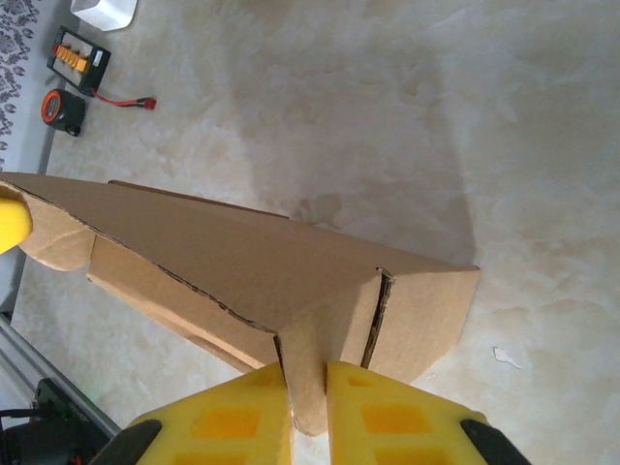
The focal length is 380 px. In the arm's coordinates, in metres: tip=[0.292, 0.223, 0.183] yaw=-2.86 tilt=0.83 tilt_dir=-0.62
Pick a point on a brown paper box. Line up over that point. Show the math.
Brown paper box: pixel (263, 288)
Spot straight below the gripper: (385, 358)
Error right in the picture: about -0.003 m
Error up in the picture: about 0.023 m
Picture right, in the arm's axes = (cos(yaw), sin(yaw)) = (cos(-2.86), sin(-2.86)) = (-0.961, -0.278)
Picture up, in the arm's axes = (-sin(yaw), cos(yaw)) = (0.278, -0.961)
Move = error right * picture right + error up * picture up = -0.003 * (-0.961, -0.278) + 0.023 * (0.278, -0.961) = (0.009, -0.021) m
New position = tip + move = (0.292, 0.223) + (0.009, -0.021) = (0.301, 0.202) m
Distance to move = sqrt(0.009^2 + (-0.021)^2) = 0.023 m
Already lined up (within 0.02 m)? 0.023 >= 0.02, so no
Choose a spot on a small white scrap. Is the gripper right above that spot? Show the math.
Small white scrap: pixel (500, 354)
Spot straight below the gripper: (385, 358)
Error right in the picture: about 0.019 m
Error up in the picture: about -0.012 m
Picture right, in the arm's axes = (cos(yaw), sin(yaw)) = (cos(-2.86), sin(-2.86)) = (-0.961, -0.278)
Picture up, in the arm's axes = (-sin(yaw), cos(yaw)) = (0.278, -0.961)
Move = error right * picture right + error up * picture up = 0.019 * (-0.961, -0.278) + (-0.012) * (0.278, -0.961) = (-0.022, 0.006) m
New position = tip + move = (0.292, 0.223) + (-0.022, 0.006) = (0.270, 0.229) m
Distance to move = sqrt((-0.022)^2 + 0.006^2) = 0.023 m
Lined up (within 0.02 m)? 0.023 >= 0.02, so no
